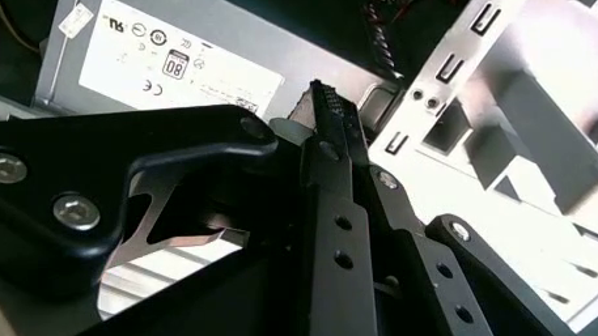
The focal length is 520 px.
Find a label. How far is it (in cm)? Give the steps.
Pixel: (148, 64)
Edge pixels: (91, 39), (261, 116)
Span in the image = sqrt((261 - 91)**2 + (116 - 39)**2) = 187 px
Actual span ~ 7.7 cm
Distance from the camera = focal length * actual span / span in the image = 520 * 7.7 / 187 = 21.4 cm
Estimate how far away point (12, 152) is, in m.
0.081
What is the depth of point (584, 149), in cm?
28.1
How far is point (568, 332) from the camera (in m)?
0.096
